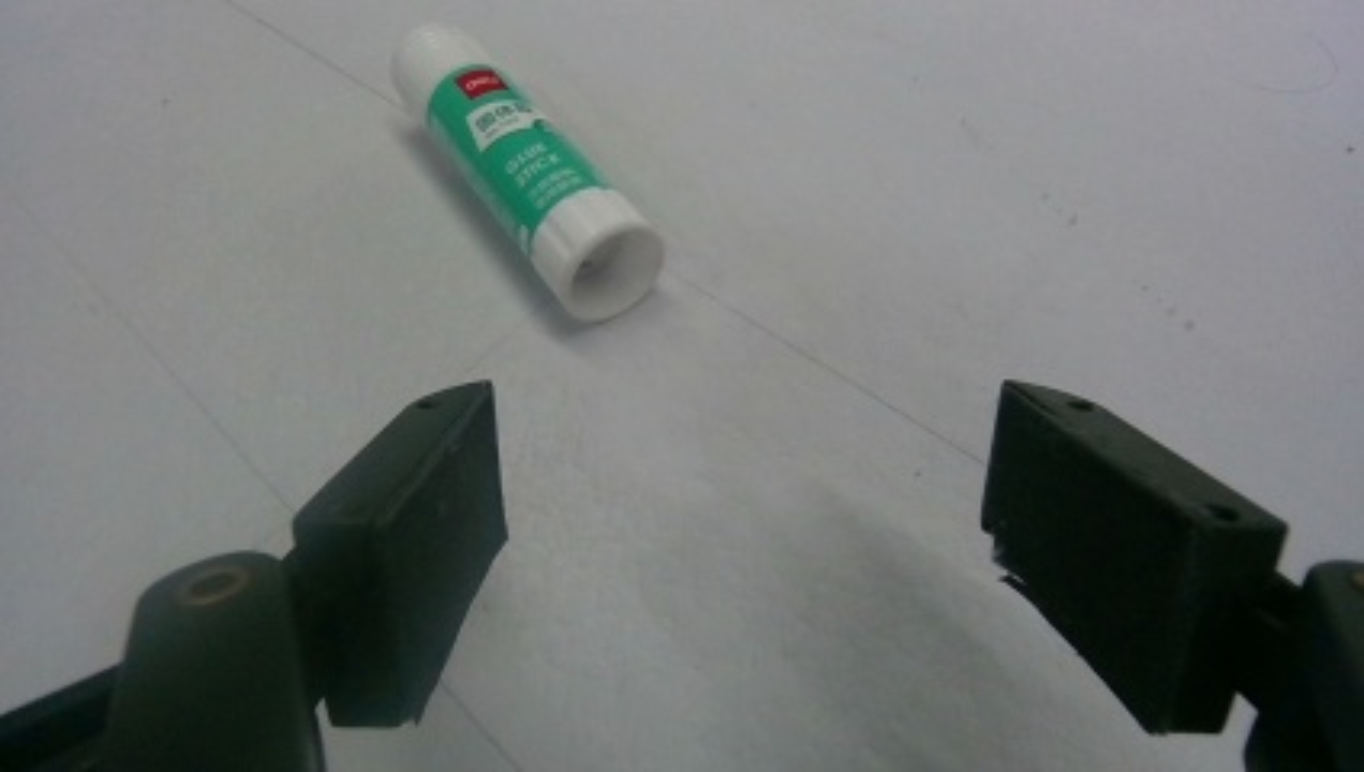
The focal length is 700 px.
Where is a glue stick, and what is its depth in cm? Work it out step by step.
Pixel: (583, 233)
Edge pixels: (483, 199), (561, 137)
Span in the image = sqrt((561 - 483)**2 + (199 - 137)**2) = 100 px
Real span ~ 2.2 cm
Depth = focal length * real span / span in the image = 700 * 2.2 / 100 = 15.4 cm
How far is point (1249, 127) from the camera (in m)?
0.182
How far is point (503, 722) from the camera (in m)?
0.117
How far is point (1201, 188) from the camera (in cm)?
17.2
